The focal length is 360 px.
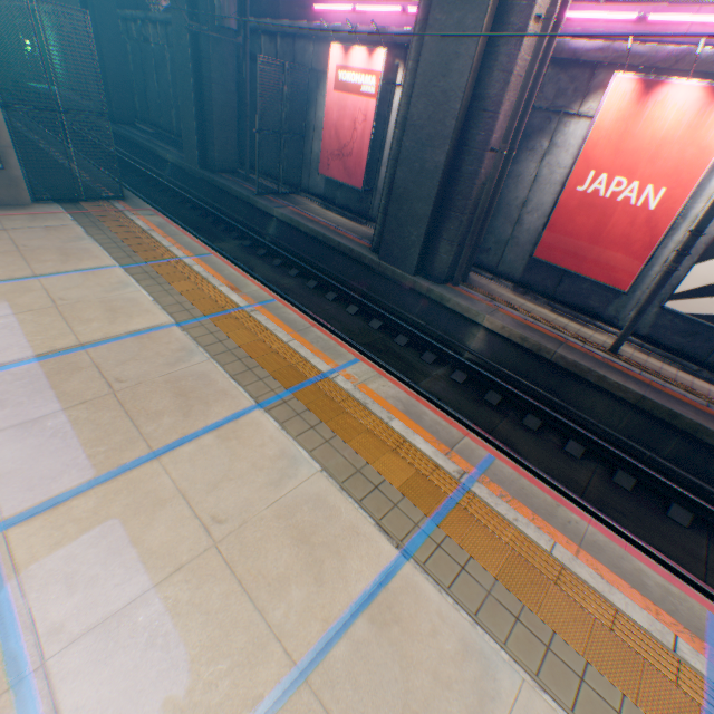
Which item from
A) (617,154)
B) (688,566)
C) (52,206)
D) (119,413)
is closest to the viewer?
(119,413)

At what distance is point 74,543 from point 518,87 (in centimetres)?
1208

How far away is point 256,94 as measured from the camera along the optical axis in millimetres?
17516

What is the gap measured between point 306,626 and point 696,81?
39.0ft

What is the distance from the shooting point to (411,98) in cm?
993

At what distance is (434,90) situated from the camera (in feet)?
29.7

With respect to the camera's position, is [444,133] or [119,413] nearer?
[119,413]

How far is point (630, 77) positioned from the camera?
8023 mm

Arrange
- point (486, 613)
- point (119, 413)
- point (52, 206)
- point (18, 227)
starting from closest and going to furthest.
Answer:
point (486, 613)
point (119, 413)
point (18, 227)
point (52, 206)

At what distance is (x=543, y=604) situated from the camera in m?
4.02

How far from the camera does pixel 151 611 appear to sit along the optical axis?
335 centimetres

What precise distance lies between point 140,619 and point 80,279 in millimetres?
7361

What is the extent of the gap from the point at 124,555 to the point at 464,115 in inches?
436

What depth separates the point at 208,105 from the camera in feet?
54.5

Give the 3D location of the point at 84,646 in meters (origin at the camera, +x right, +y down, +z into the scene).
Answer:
(-2.35, 2.50, 3.08)

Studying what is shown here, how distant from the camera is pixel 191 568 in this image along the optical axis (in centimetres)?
369

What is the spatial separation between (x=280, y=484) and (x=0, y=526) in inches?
113

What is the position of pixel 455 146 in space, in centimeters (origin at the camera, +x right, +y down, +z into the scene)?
(263, -559, 949)

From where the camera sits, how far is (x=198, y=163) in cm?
1816

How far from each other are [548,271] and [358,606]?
1083 cm

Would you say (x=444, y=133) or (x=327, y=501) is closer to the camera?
(x=327, y=501)

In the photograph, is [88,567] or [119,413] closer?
[88,567]

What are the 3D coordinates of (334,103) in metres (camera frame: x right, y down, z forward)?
(-0.88, -9.76, 13.73)
